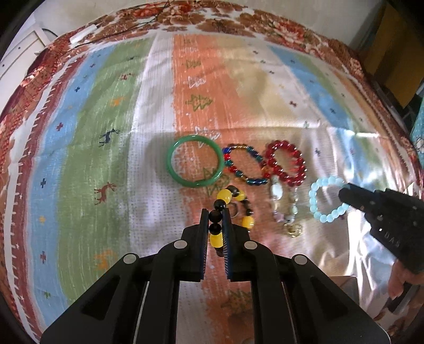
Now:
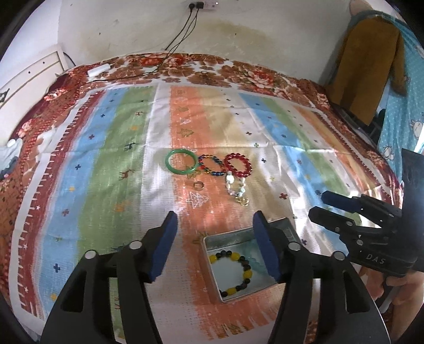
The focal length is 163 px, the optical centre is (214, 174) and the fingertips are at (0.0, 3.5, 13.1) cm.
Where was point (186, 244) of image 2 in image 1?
[212, 311]
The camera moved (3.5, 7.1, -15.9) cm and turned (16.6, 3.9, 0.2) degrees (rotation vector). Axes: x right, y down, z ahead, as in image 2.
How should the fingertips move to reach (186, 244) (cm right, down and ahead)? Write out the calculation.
Same point in image 1: (212, 311)
Lens distortion: too large to triangulate
Estimated depth ~ 24.3 cm
Right of the camera ~ -4.5 cm
Down from the camera ~ 11.3 cm
From the fingertips = (right, down, depth) - fingertips = (-4.5, 11.3, 24.3) - (0.0, 3.5, 13.1) = (-4.5, 7.8, 11.2) cm
Would the fingertips close on that exact spot? no
